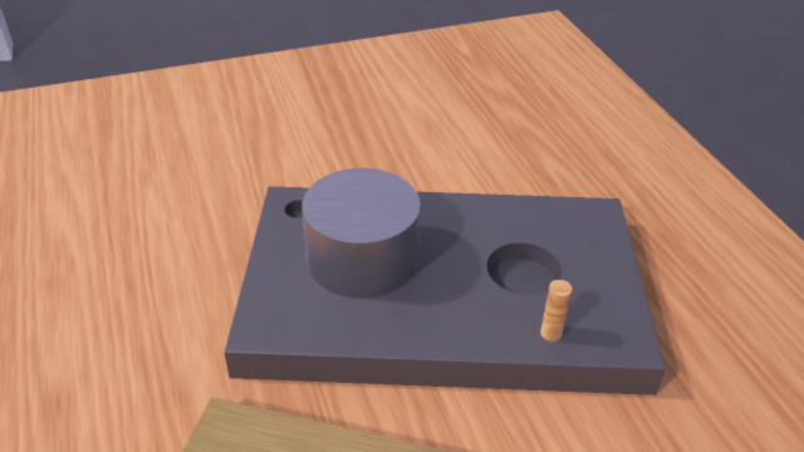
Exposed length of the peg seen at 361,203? 26 millimeters
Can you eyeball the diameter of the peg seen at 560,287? 7 millimeters
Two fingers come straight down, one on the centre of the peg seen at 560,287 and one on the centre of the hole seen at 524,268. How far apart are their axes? 32 millimeters
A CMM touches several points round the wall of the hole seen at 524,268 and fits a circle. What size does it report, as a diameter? 27 millimeters
